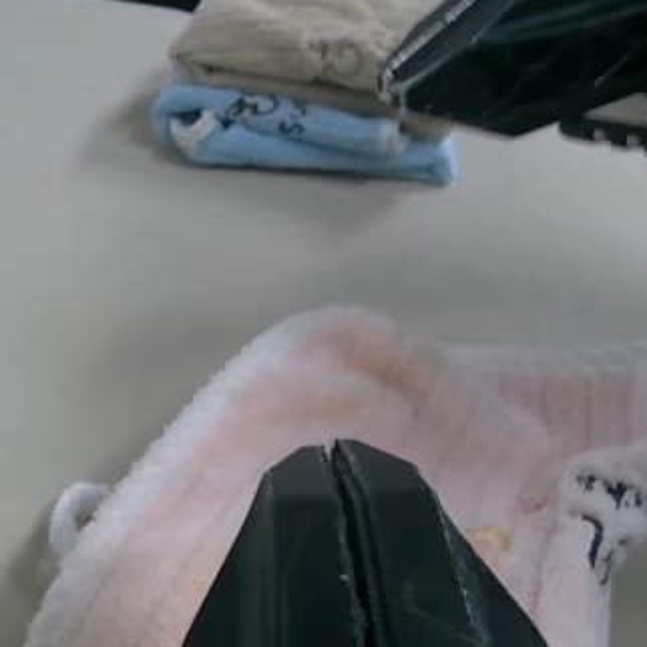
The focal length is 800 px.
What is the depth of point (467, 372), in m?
0.239
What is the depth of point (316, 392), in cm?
23.7
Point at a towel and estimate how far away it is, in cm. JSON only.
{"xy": [541, 449], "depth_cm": 22.1}
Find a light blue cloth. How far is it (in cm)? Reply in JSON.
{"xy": [228, 127], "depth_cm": 43.2}
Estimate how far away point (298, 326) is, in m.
0.249
